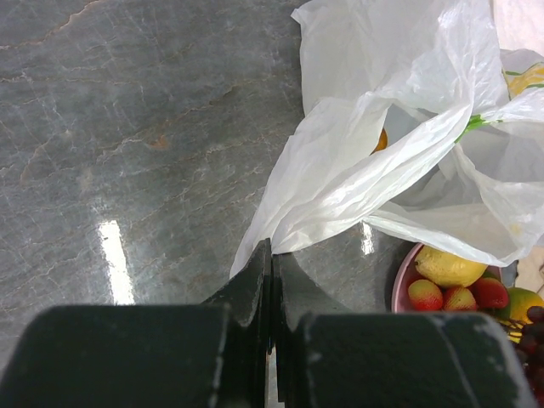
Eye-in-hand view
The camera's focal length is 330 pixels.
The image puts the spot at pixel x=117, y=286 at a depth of 332 mm.
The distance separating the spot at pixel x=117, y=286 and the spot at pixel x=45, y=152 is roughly 144 mm.
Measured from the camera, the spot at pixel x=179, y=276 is 353 mm away.
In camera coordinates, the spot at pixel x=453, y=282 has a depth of 405 mm.
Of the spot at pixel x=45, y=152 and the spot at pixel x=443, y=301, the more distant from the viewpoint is the spot at pixel x=443, y=301.
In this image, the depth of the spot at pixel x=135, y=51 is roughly 327 mm.
